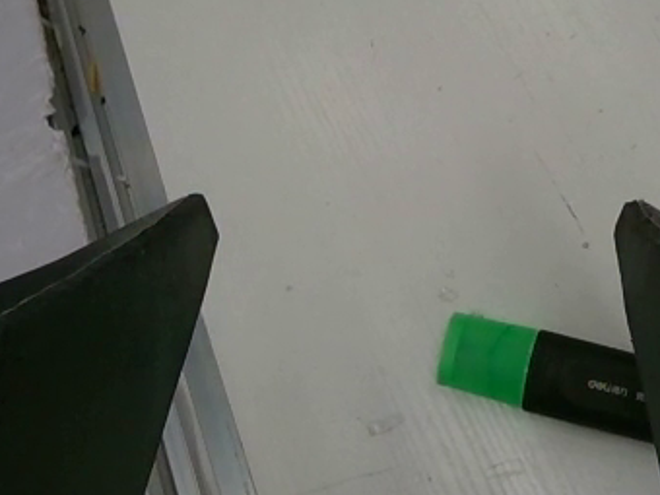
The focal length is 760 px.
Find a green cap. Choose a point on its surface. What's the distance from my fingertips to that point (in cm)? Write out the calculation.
Where the fingertips would meet: at (412, 220), depth ≈ 14.9 cm
Green cap: at (486, 356), depth ≈ 26.0 cm
Forward = object depth − fingertip depth = 26.0 − 14.9 = 11.1 cm
Right of the fingertips ≈ 2.0 cm
Down from the fingertips ≈ 5.9 cm
Straight-line distance = √(forward² + right² + down²) = √(11.1² + 2.0² + 5.9²) = 12.7 cm
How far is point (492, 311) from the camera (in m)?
0.280
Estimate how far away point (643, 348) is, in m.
0.133
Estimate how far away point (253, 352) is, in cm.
30.6
